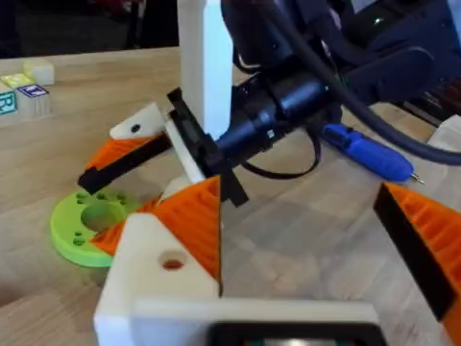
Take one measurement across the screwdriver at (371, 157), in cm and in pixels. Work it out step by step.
Actual span ~ 4.5 cm
Endpoints: (366, 167), (380, 144)
Apparent span = sqrt((380 - 366)**2 + (167 - 144)**2) = 27 px
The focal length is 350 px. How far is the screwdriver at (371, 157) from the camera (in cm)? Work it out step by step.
Distance from the camera = focal length * actual span / apparent span = 350 * 4.5 / 27 = 58.3 cm
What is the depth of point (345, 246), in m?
0.43
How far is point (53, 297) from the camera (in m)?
0.28
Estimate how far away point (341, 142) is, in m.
0.61
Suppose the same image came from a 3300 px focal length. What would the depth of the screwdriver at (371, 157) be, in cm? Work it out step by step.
Distance from the camera = focal length * actual span / apparent span = 3300 * 4.5 / 27 = 550.0 cm
